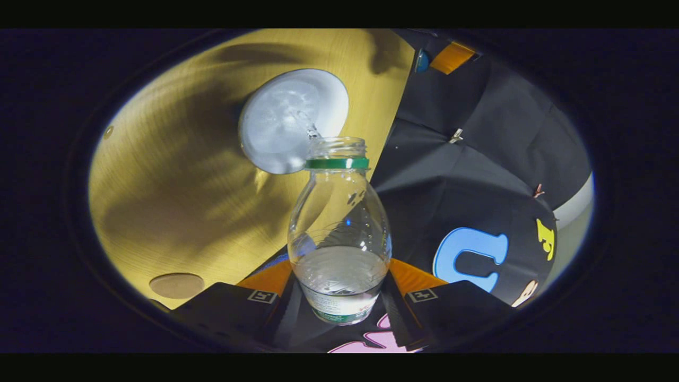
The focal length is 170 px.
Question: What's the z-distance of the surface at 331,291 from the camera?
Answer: approx. 9.2 cm

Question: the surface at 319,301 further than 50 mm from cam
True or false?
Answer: true

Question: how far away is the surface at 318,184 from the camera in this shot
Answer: approx. 8.9 cm

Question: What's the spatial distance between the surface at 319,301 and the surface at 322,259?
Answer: approx. 4.0 cm

